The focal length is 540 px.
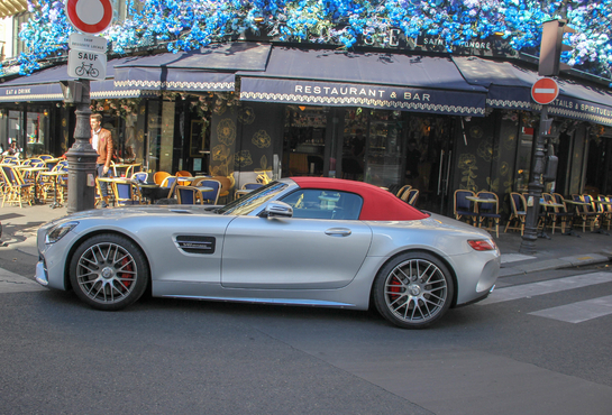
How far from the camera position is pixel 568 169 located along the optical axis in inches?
617

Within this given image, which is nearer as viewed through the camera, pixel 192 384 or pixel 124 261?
pixel 192 384

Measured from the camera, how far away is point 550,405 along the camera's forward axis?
11.8ft

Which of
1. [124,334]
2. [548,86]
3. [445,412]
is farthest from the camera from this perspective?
[548,86]

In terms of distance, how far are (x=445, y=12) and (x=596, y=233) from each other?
6.83 metres

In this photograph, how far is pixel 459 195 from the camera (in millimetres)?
12167

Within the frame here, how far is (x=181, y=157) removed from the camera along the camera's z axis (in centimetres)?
1346

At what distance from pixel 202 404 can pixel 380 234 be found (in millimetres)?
2434

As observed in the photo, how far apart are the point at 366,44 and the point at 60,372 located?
1051 centimetres

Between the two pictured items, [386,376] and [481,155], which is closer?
[386,376]

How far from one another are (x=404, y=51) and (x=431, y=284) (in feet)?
28.3

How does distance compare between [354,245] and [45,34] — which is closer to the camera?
[354,245]

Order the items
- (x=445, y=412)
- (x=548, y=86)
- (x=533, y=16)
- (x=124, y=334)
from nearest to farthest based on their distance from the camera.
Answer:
(x=445, y=412), (x=124, y=334), (x=548, y=86), (x=533, y=16)

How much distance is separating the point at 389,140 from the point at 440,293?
8.30 meters

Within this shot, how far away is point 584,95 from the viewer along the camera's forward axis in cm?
1258

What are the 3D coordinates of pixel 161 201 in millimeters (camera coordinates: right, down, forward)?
(-2472, -105, 9135)

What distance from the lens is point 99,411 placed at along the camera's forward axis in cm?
298

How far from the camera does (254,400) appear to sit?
10.8 ft

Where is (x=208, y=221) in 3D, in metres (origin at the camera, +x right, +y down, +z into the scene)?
(-0.90, 0.13, 4.95)

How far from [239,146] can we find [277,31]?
8.87 ft

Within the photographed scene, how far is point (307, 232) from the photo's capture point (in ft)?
16.2

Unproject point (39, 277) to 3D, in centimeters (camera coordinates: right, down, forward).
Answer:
(-250, 66, 498)

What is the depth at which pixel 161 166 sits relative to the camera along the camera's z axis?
13.8 meters
